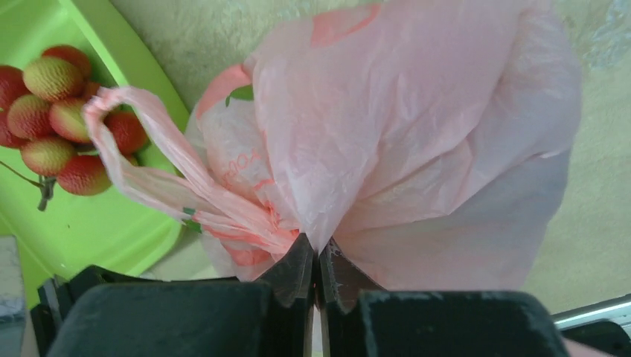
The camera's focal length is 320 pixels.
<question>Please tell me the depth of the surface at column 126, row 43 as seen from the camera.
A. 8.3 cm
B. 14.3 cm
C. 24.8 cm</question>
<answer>C.</answer>
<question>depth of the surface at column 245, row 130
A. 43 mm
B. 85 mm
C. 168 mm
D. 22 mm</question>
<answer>C.</answer>
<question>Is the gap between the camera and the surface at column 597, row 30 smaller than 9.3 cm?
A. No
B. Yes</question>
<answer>A.</answer>
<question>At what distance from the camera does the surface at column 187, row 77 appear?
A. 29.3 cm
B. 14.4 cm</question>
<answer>A.</answer>
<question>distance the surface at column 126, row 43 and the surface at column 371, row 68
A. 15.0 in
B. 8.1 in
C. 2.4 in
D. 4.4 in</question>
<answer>B.</answer>
